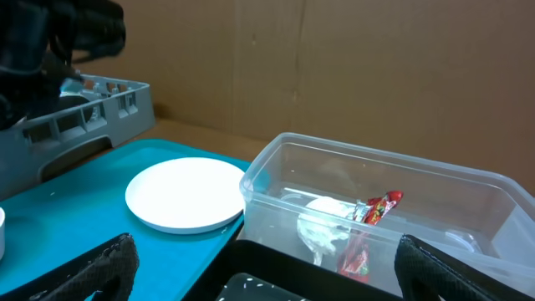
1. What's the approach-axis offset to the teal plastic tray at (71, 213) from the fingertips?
22.8 cm.
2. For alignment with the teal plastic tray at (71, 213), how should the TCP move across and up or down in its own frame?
27.0 cm to the left, 16.4 cm down.
